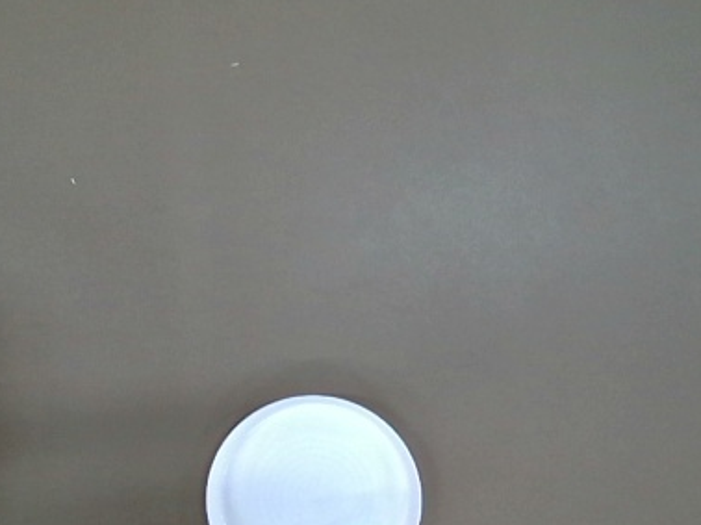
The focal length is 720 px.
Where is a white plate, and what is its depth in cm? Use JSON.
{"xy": [310, 473], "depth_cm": 62.6}
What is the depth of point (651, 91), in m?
0.591
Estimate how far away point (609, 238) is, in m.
0.605
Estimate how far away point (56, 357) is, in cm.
62.2
